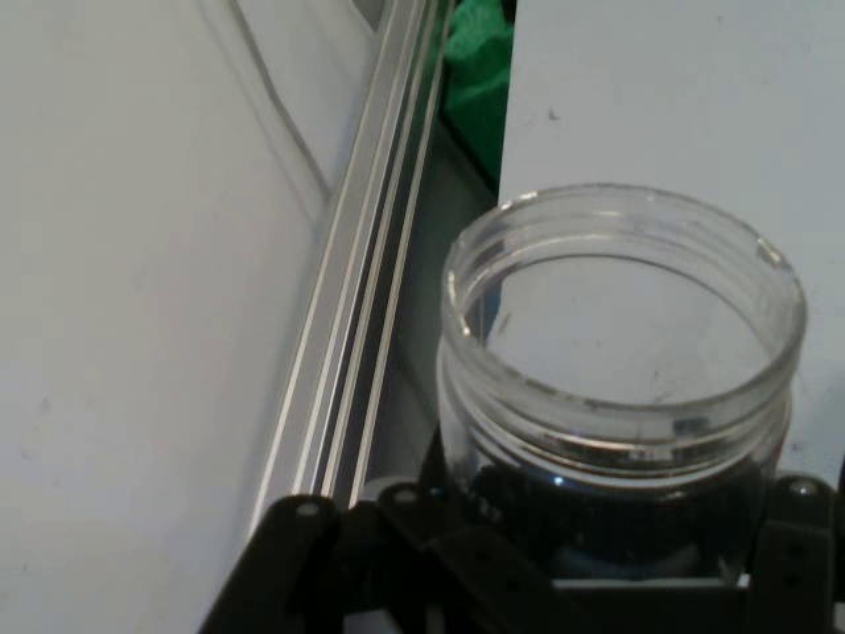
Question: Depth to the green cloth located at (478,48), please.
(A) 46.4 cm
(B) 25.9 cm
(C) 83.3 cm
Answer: (C) 83.3 cm

